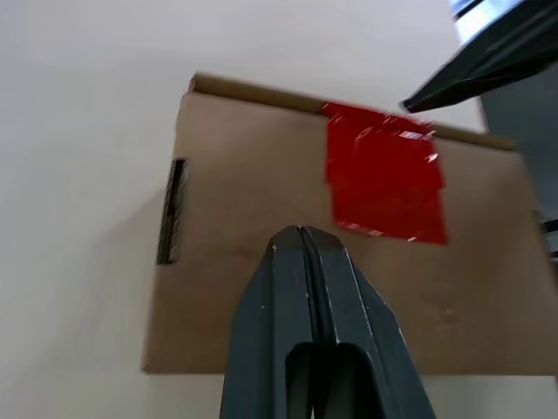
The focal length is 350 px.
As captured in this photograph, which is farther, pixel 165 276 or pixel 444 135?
pixel 444 135

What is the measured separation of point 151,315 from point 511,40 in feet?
0.456

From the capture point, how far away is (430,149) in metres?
0.127

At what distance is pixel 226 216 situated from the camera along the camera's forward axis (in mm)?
100

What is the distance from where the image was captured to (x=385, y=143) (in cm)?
12.5

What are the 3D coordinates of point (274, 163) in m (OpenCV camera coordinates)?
(-0.001, -0.015, 0.111)

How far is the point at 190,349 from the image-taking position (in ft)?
0.277

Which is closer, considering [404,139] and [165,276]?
[165,276]

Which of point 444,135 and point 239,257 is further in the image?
point 444,135

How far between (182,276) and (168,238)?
1.2 centimetres

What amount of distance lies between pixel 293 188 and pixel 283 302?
53mm

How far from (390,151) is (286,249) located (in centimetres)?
7.0

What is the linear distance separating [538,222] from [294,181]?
0.097 metres

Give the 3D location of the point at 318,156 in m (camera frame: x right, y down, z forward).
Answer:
(0.014, -0.018, 0.116)

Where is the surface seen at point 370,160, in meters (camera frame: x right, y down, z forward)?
(0.033, -0.018, 0.121)

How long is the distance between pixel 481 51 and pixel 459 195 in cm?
5.0

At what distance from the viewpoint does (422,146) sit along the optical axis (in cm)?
12.7

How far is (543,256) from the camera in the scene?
12.2 cm

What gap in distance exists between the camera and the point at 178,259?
0.304ft

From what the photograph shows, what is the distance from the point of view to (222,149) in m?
0.108

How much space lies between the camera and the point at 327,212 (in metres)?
0.109
